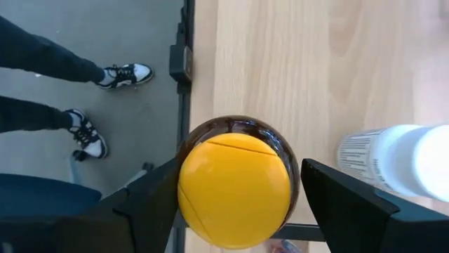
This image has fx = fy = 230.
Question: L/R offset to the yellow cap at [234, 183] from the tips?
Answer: 0.006 m left

